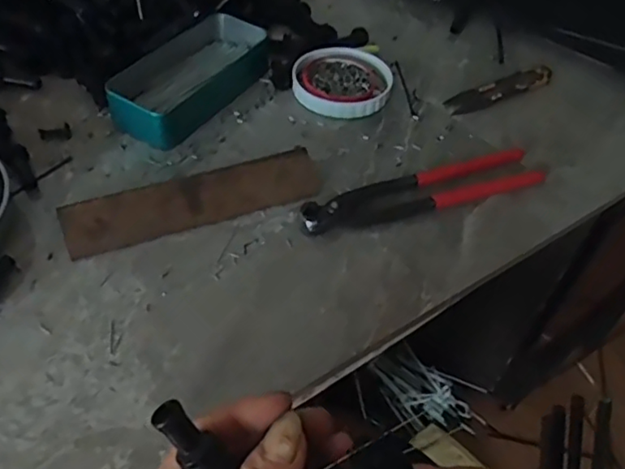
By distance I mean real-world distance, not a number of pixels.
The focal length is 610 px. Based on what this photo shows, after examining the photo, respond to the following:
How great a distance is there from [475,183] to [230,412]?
292 mm

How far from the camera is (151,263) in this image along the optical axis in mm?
417

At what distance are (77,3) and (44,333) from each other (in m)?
0.337

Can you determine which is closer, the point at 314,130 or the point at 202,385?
the point at 202,385

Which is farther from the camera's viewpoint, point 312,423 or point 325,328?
point 325,328

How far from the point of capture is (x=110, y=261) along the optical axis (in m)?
0.416

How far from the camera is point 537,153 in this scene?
522 millimetres

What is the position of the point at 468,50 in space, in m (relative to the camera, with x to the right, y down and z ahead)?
(0.161, -0.189, 0.627)

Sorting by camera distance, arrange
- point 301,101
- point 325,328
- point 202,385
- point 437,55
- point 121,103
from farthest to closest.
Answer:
point 437,55, point 301,101, point 121,103, point 325,328, point 202,385

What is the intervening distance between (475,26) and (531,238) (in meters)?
0.318

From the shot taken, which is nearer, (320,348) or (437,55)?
(320,348)

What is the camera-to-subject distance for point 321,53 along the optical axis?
0.579m

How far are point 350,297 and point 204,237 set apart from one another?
0.370ft

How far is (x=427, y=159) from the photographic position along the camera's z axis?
0.504 meters

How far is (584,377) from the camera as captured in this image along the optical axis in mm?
1311

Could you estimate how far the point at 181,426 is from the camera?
248mm

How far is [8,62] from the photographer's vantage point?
0.555 meters

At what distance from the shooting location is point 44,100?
1.770 feet

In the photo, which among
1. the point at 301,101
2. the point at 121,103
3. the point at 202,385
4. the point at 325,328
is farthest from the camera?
the point at 301,101

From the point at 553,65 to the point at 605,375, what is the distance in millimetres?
915

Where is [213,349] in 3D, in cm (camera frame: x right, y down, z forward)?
(-6.0, 7.0, 37.4)

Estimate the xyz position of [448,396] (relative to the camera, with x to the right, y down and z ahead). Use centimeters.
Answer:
(25.5, 30.4, 114.6)

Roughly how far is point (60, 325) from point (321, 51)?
34.7cm
